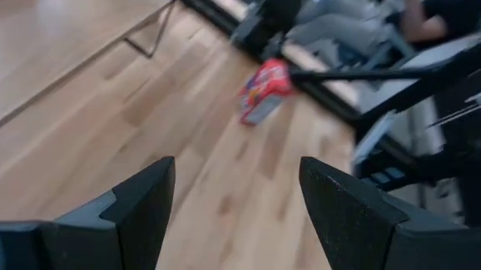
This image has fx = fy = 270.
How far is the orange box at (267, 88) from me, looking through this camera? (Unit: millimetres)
497 mm
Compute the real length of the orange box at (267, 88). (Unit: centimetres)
13 cm
